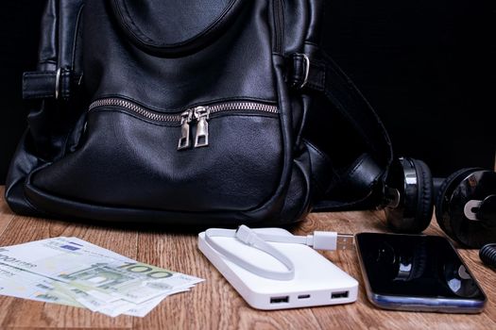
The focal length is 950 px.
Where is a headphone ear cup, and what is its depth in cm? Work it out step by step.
Position in the image: (411, 197)
Edges: (408, 232), (414, 159)
Span in pixels = √((414 − 408)² + (232 − 159)²) = 73 px
Real span ≈ 5.7 cm
Depth = focal length × real span ÷ span in pixels = 950 × 5.7 ÷ 73 = 74.2 cm
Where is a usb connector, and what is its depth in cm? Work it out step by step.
Position in the image: (330, 240)
Edges: (307, 239), (352, 241)
Span in pixels = √((352 − 307)² + (241 − 239)²) = 45 px
Real span ≈ 3.4 cm
Depth = focal length × real span ÷ span in pixels = 950 × 3.4 ÷ 45 = 71.8 cm
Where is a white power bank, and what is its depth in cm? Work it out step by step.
Position in the image: (282, 292)
Edges: (198, 247), (357, 292)
Span in pixels = √((357 − 198)² + (292 − 247)²) = 165 px
Real span ≈ 10.6 cm
Depth = focal length × real span ÷ span in pixels = 950 × 10.6 ÷ 165 = 61.0 cm
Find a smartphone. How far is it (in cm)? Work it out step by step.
Position in the image: (417, 273)
Edges: (357, 251), (486, 299)
Span in pixels = √((486 − 357)² + (299 − 251)²) = 138 px
Real span ≈ 9.1 cm
Depth = focal length × real span ÷ span in pixels = 950 × 9.1 ÷ 138 = 62.6 cm
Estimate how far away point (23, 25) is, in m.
0.889
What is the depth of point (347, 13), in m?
0.896
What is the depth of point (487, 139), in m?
0.932
